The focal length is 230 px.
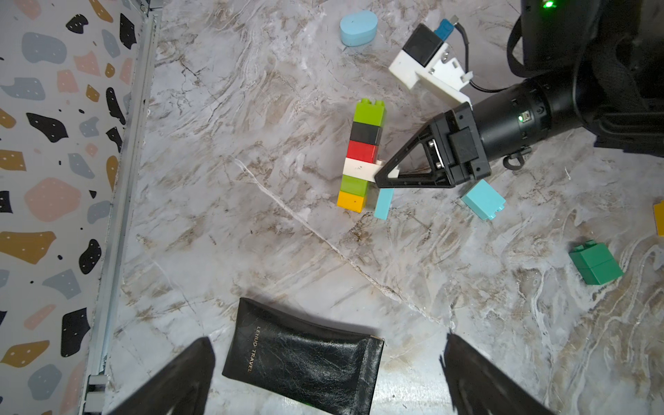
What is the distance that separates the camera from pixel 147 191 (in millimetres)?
350

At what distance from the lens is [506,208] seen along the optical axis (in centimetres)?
31.8

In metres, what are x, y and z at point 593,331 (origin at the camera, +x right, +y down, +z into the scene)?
(0.318, 0.128, 0.278)

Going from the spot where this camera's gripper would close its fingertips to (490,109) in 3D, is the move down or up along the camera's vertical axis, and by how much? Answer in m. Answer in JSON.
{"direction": "up", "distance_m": 0.142}

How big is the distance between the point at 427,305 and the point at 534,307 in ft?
0.426

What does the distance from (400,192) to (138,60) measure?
0.538 meters

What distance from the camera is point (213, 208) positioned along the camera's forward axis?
1.109ft

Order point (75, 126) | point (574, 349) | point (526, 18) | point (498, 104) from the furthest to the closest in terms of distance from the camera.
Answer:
point (75, 126) > point (574, 349) > point (498, 104) > point (526, 18)

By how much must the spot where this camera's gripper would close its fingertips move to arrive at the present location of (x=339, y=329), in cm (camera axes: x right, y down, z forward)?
(1.4, 7.9, 18.8)

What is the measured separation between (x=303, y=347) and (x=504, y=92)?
0.319 m

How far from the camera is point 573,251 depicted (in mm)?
295

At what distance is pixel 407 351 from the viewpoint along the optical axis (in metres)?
0.282

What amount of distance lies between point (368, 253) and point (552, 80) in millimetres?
234

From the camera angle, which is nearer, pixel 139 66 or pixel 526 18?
pixel 526 18

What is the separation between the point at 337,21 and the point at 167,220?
41.6cm

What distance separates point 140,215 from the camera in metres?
0.342

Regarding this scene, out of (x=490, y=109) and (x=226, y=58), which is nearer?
(x=490, y=109)

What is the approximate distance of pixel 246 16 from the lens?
42.1 cm

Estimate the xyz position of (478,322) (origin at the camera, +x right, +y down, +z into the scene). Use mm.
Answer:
(185, 122, 286)

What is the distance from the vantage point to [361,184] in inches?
11.36

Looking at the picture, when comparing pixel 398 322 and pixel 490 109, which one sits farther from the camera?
pixel 398 322

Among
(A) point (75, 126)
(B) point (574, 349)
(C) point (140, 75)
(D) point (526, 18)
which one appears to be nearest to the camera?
(D) point (526, 18)

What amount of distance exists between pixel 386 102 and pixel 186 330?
415 mm

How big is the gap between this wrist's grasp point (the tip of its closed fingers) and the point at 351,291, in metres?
0.213

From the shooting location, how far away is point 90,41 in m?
0.376

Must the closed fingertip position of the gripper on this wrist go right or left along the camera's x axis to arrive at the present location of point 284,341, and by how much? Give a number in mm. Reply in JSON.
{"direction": "left", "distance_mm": 51}

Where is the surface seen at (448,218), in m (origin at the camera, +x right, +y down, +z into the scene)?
(0.164, 0.003, 0.318)
